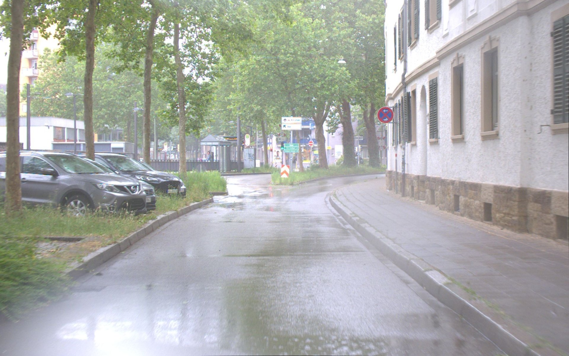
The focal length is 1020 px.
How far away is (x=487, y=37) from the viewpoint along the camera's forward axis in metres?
19.8

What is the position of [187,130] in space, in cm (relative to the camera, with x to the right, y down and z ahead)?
(-448, -203, 4773)

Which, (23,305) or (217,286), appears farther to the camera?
(217,286)

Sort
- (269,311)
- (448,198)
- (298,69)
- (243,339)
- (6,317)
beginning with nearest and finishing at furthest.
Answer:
(243,339) < (6,317) < (269,311) < (448,198) < (298,69)

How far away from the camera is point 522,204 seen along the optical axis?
16.9 meters

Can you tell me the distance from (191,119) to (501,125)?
2872cm

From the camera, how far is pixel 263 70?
7165 centimetres

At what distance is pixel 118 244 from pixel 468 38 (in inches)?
354

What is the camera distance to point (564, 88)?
15079mm

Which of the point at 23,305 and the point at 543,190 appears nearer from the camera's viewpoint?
the point at 23,305

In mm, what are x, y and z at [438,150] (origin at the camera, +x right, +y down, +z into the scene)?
(4187, -629, 27307)

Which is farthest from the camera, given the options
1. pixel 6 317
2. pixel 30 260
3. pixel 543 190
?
pixel 543 190

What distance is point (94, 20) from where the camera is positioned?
3176cm

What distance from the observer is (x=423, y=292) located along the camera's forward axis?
462 inches

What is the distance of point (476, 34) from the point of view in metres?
20.7

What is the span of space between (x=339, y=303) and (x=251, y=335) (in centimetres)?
210

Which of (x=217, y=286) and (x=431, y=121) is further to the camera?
(x=431, y=121)

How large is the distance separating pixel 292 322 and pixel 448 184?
16.0 meters

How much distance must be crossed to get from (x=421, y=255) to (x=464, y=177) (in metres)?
8.29

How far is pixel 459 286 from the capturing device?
11.1m

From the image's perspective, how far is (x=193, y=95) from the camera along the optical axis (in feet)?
154

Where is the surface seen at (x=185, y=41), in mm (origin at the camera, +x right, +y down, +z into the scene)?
(-4505, -6074, 46839)

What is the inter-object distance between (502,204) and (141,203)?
780cm
